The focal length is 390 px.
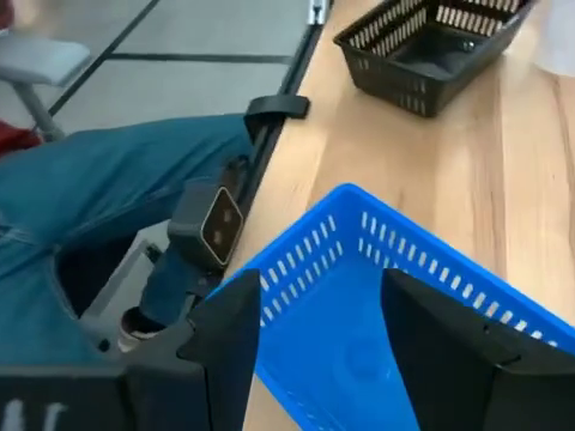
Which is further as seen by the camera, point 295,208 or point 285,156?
point 285,156

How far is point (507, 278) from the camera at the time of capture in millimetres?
242

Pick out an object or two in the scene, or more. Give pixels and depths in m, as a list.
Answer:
- black basket (437, 37): 0.403 m

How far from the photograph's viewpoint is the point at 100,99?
79.72 inches

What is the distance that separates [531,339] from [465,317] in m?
0.011

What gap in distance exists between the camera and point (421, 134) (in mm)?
327

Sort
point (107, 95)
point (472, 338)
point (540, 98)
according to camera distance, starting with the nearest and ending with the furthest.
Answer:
1. point (472, 338)
2. point (540, 98)
3. point (107, 95)

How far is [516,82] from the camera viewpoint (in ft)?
1.131

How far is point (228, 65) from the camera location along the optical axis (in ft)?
6.571

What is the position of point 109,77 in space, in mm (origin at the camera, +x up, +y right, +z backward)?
(776, -999, -2155)

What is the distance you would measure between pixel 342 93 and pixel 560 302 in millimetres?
250

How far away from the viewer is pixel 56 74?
0.637 metres

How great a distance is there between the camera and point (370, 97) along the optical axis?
365mm

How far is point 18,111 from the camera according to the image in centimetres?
188.6

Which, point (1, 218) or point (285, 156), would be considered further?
point (1, 218)

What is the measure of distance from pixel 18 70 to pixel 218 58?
4.956 ft

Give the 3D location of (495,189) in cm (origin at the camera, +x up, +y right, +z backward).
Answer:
(1.9, 15.1, -28.2)

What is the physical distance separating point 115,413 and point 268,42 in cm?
225.0
